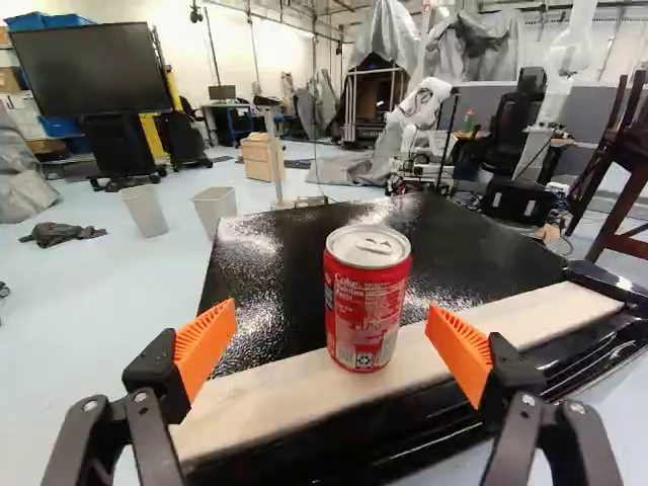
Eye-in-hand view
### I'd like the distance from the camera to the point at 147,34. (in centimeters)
256.6 cm

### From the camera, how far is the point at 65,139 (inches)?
160.8 in

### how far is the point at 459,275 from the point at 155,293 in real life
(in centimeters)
172.6 cm

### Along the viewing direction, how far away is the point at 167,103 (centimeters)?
294.7 cm

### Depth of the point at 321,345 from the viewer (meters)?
0.227 m

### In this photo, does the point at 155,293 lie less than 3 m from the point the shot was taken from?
Yes

